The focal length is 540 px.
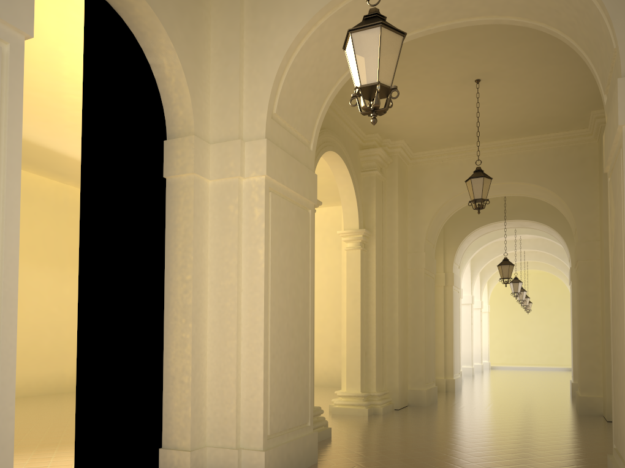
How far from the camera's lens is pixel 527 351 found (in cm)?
3677

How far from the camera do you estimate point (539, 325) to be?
3682 centimetres

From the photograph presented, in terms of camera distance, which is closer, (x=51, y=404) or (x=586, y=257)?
(x=586, y=257)

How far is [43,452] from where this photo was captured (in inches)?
297

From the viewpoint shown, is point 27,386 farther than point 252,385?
Yes

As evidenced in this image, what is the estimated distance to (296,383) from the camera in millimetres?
6672

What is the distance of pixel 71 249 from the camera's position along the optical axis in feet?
57.6

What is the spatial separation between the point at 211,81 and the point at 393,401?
8.87 meters

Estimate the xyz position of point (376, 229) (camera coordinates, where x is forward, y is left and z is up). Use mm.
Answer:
(12933, -1522, 100)

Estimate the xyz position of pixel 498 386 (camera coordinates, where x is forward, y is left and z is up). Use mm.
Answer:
(19591, -7018, -5707)

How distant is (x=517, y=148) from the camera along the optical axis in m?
13.5

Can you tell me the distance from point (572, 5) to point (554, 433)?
23.1ft

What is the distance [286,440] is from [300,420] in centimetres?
44

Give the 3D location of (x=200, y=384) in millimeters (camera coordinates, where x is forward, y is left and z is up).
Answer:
(5988, 1289, -1723)

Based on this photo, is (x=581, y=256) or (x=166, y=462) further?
(x=581, y=256)

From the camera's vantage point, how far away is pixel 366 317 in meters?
12.5

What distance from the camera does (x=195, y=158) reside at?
6.31 meters

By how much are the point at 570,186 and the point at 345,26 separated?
8.42 m

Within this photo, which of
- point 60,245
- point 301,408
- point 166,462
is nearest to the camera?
point 166,462

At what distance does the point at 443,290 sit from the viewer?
18025 mm

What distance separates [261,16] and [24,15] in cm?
362

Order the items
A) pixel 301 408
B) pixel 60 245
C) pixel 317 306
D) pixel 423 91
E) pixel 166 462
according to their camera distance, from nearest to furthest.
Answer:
pixel 166 462
pixel 301 408
pixel 423 91
pixel 60 245
pixel 317 306

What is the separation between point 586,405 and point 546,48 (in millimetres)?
7678
